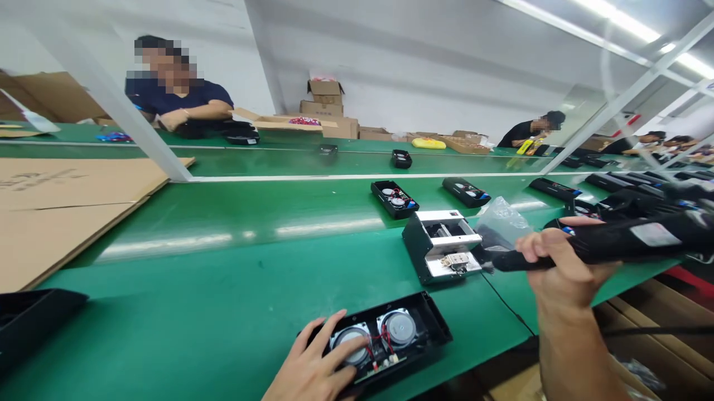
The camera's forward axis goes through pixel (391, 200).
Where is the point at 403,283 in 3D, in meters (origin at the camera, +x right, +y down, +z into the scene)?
(0.027, 0.255, 0.404)

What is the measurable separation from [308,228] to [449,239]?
41.0cm

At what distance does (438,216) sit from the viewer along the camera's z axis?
17.00 inches

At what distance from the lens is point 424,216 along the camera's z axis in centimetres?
42.1

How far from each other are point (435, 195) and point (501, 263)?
1.739 ft

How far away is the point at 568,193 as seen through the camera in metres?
0.932

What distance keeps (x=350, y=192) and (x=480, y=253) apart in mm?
518

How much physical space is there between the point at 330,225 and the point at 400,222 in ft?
0.744

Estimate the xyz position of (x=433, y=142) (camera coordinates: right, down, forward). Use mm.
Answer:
(335, -612, 1416)

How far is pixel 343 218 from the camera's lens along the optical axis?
59.3cm

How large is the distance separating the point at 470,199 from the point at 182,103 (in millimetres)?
1761

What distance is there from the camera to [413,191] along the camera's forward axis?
74.1 cm

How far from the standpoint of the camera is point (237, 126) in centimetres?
107.3

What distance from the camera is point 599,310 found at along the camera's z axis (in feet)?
2.932

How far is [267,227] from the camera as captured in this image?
51.6 centimetres

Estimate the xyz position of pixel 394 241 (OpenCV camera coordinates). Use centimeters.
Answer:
(0.7, 16.2, 51.1)

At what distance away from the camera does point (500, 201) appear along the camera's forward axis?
45.3cm
